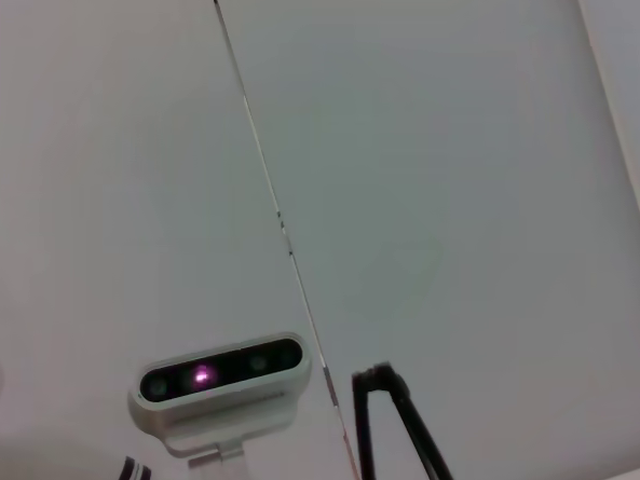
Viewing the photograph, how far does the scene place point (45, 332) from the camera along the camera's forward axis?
62.6 cm

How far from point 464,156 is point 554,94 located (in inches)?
4.48

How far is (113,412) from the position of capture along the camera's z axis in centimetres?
63.3

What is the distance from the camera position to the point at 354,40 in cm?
66.4

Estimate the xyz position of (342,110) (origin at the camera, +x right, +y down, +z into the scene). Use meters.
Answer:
(0.023, -0.132, 0.664)

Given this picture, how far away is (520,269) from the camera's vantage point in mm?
686

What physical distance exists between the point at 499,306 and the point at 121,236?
390 millimetres

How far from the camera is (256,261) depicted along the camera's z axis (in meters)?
0.653

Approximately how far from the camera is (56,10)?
2.059 ft

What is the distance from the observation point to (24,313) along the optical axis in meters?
0.624

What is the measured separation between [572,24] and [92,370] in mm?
595

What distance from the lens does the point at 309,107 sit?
0.661m

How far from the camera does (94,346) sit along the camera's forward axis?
634mm

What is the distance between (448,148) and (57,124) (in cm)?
38.7

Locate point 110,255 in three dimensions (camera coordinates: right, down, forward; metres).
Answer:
(-0.203, 0.015, 0.635)

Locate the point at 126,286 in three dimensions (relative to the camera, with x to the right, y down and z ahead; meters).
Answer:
(-0.188, 0.045, 0.637)

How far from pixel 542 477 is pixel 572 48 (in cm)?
44.8

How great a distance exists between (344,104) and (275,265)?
0.179 meters
